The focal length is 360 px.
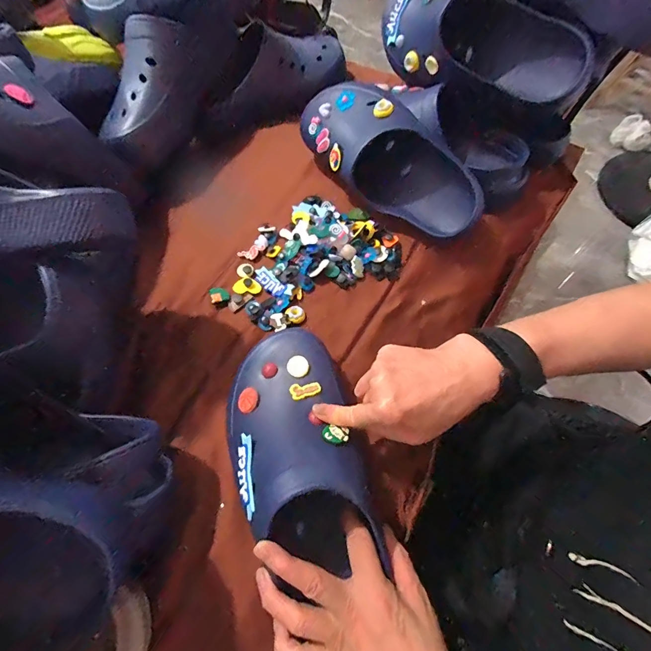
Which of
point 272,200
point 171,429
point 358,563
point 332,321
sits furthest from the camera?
point 272,200

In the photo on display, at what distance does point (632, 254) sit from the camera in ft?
3.537

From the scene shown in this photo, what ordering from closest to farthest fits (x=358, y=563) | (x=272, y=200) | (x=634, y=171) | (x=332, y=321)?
(x=358, y=563) → (x=332, y=321) → (x=272, y=200) → (x=634, y=171)

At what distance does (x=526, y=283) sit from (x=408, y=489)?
89.3 centimetres

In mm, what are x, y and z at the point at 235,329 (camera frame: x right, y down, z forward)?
(-108, 5, 433)

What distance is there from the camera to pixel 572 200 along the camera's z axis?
125.2 cm

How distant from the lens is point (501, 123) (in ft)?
1.620

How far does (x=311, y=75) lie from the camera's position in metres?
0.578

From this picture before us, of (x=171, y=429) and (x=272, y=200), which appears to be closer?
(x=171, y=429)

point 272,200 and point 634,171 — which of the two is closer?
point 272,200

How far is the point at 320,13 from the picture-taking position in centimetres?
108.9

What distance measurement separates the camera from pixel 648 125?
129.5cm

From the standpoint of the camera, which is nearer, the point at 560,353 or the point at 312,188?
the point at 560,353

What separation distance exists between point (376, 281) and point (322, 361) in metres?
0.156

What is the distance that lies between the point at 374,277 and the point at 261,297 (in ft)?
0.477

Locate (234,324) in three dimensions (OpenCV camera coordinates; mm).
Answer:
(-110, -2, 437)

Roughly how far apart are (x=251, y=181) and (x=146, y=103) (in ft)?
0.556

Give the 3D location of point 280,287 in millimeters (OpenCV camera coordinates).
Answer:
(-56, -46, 444)

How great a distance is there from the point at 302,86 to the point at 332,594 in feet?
2.196

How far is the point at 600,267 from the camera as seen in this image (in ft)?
3.563

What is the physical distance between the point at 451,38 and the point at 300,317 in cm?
39.8

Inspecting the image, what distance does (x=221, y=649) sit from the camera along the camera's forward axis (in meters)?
0.332

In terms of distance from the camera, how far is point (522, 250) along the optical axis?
19.02 inches
